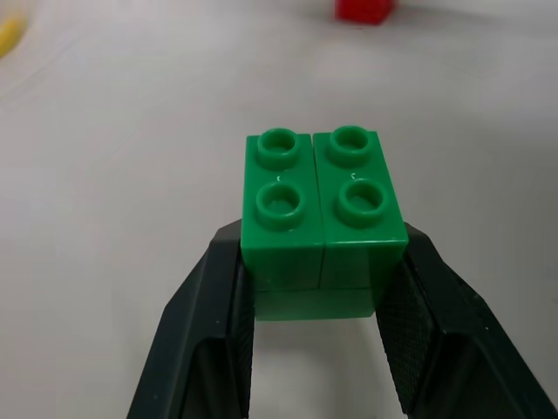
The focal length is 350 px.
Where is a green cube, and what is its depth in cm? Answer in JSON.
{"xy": [282, 236], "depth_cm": 6.9}
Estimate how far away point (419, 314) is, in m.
0.06
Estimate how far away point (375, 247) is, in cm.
6.8
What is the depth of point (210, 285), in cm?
6.5
